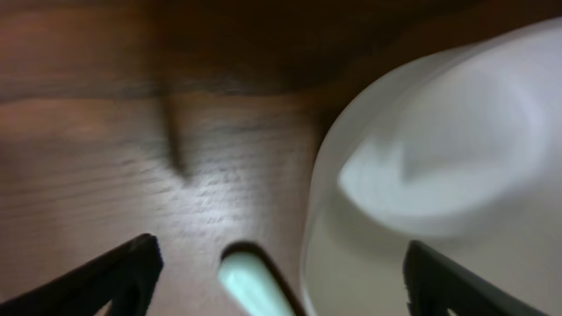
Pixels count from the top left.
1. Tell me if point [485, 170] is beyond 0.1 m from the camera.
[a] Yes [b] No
a
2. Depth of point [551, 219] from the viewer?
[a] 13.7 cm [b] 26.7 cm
a
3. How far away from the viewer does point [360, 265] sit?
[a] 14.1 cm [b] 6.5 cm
a
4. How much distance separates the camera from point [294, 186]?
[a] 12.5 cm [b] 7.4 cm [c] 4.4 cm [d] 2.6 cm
a
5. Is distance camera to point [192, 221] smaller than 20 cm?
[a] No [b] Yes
b
